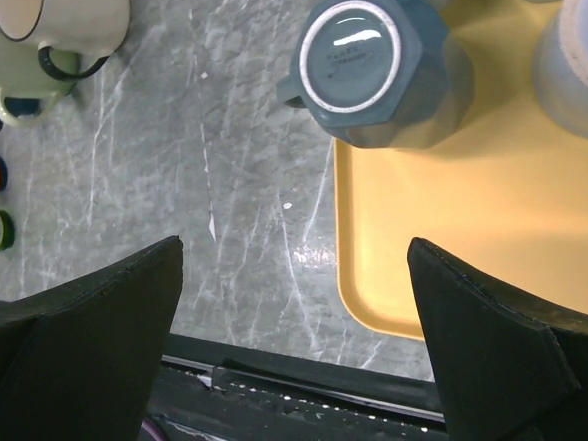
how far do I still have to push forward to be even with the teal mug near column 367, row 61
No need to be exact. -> 7cm
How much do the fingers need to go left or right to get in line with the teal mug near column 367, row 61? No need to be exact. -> right by 3cm
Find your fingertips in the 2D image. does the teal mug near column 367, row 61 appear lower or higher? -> higher
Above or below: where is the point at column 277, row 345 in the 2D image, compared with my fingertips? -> below
